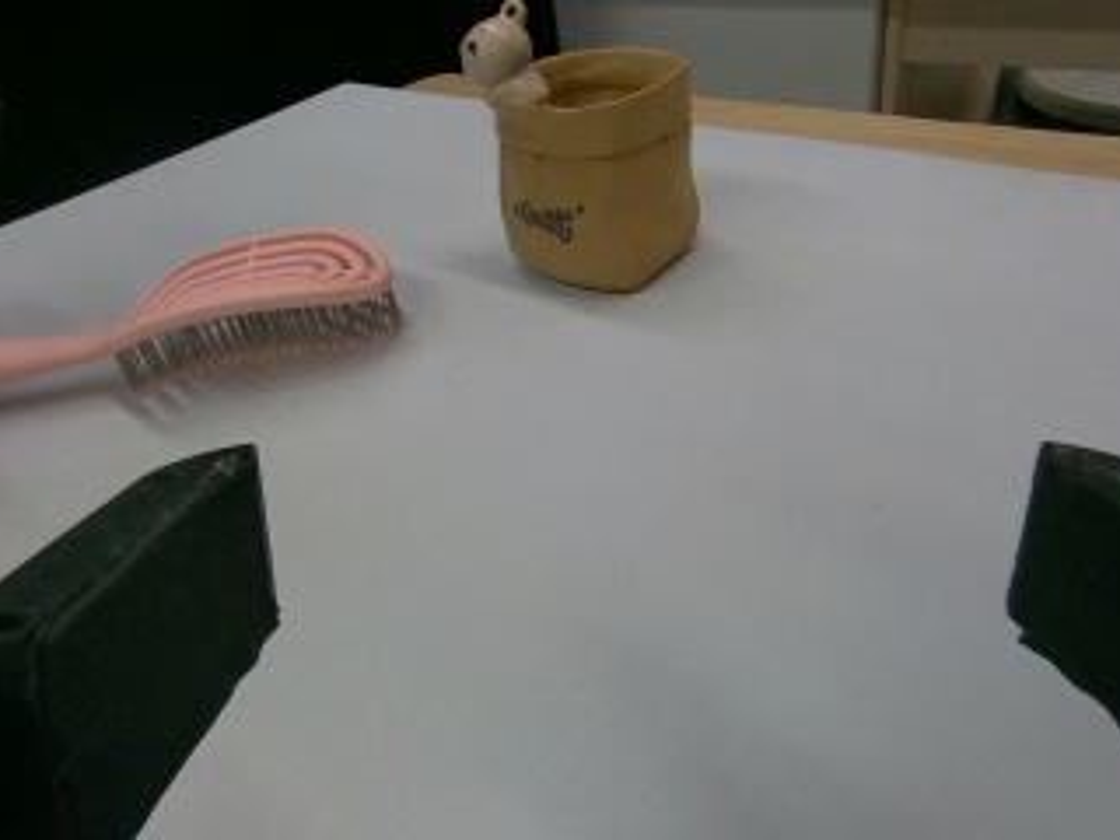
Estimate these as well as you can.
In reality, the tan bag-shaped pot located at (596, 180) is 7cm wide.
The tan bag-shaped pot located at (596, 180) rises 8cm from the table.
